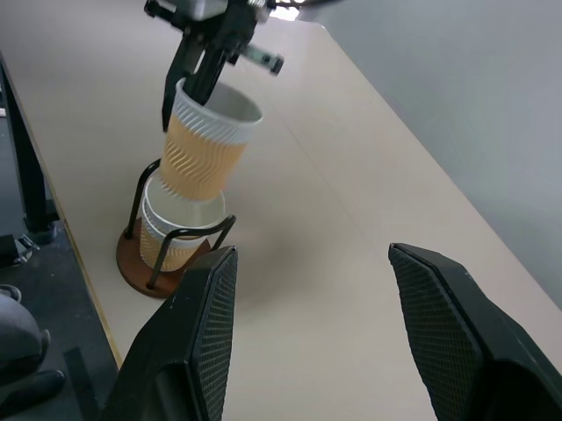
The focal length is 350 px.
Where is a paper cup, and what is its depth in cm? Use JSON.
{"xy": [207, 138], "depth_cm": 25.0}
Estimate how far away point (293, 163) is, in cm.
59.1
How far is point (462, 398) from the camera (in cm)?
6.5
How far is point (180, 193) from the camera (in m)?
0.294
